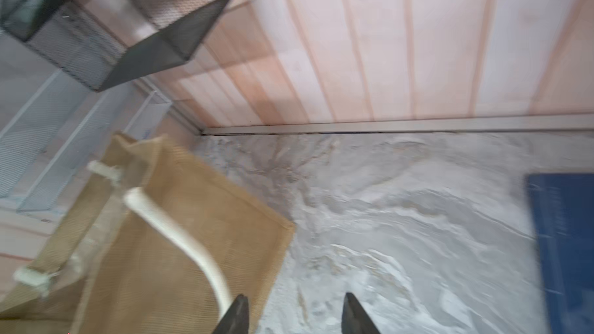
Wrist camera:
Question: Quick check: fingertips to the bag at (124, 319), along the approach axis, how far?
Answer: Depth-wise, along the approach, the bag at (124, 319) lies in front of the fingers by 0.066 m.

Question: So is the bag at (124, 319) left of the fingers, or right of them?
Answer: Relative to the end effector, the bag at (124, 319) falls on the left.

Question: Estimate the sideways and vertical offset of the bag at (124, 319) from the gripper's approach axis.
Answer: Aligning the claw with the bag at (124, 319) in the end effector's frame takes 0.162 m to the left and 0.112 m down.

